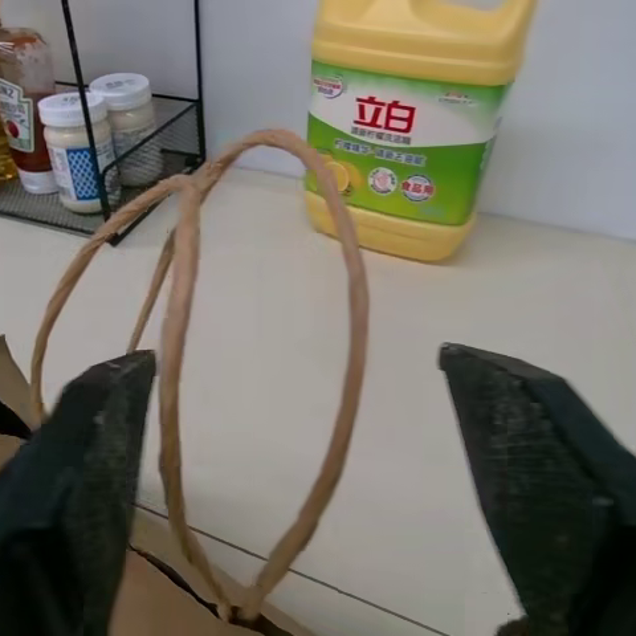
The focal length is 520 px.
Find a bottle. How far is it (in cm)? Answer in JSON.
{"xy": [414, 76], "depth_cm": 38.2}
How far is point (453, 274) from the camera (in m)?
0.451
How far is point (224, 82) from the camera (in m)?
0.562
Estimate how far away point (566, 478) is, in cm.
6.6
